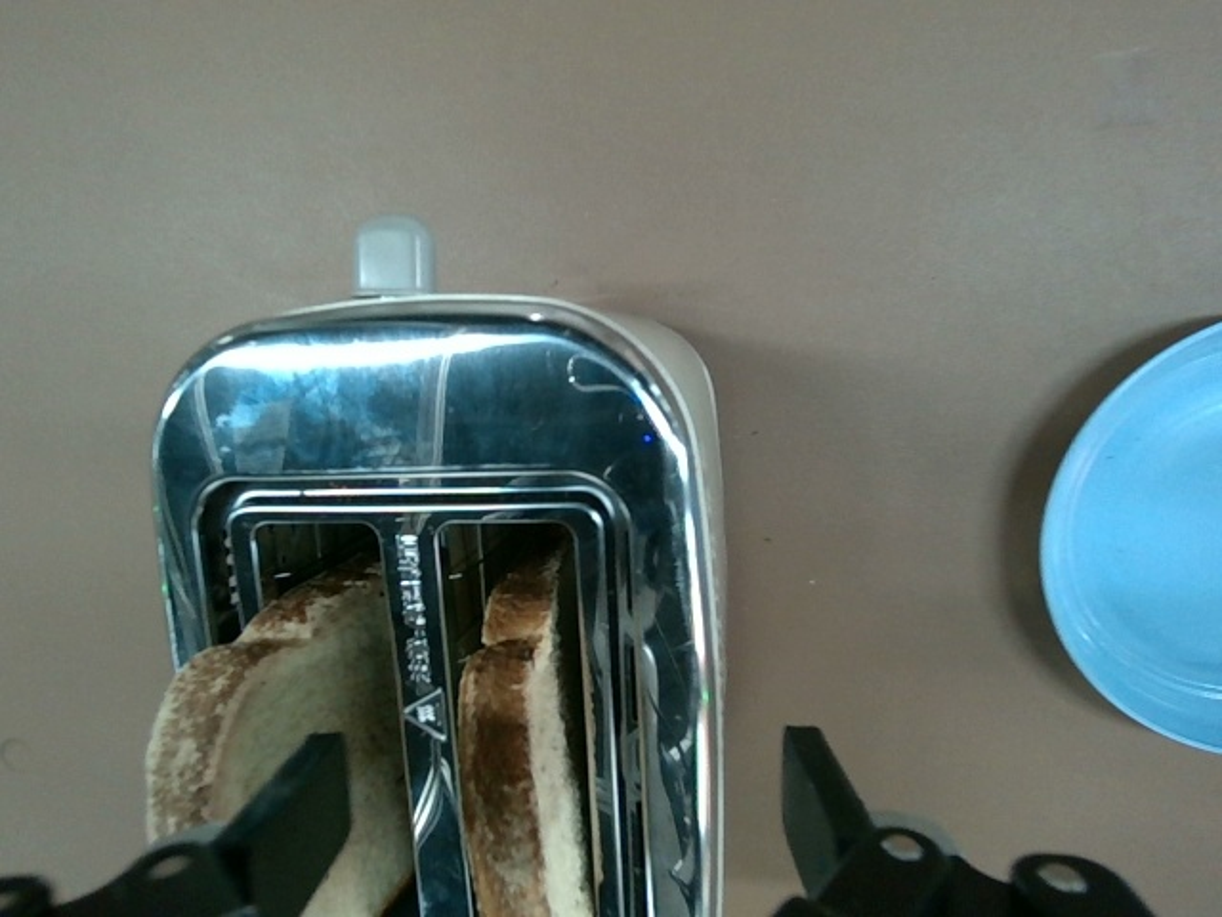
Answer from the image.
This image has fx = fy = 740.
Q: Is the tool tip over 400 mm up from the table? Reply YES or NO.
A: NO.
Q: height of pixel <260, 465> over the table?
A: Approx. 183 mm.
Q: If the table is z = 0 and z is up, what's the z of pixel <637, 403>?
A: Approx. 184 mm.
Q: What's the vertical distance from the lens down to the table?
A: Approx. 358 mm.
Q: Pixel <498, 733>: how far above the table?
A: Approx. 208 mm.
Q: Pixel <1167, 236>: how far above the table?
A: Approx. 0 mm.
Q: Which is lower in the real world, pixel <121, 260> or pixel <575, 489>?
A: Pixel <121, 260>.
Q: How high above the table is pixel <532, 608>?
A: Approx. 185 mm.
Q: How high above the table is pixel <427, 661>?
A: Approx. 182 mm.
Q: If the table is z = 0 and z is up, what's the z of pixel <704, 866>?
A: Approx. 176 mm.
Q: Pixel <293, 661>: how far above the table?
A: Approx. 196 mm.
